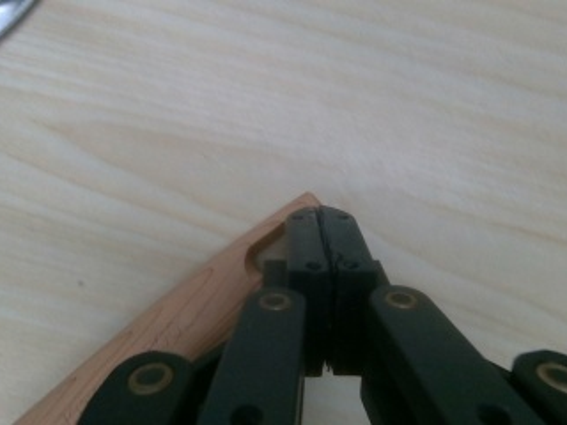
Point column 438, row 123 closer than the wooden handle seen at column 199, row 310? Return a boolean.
False

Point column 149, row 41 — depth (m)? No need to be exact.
About 0.13 meters.

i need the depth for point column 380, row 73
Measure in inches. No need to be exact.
About 5 inches.

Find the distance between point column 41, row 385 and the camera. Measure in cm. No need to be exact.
About 13 centimeters.

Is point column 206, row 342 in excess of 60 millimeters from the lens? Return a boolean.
True

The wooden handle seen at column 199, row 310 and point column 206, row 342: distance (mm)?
About 8 millimeters.

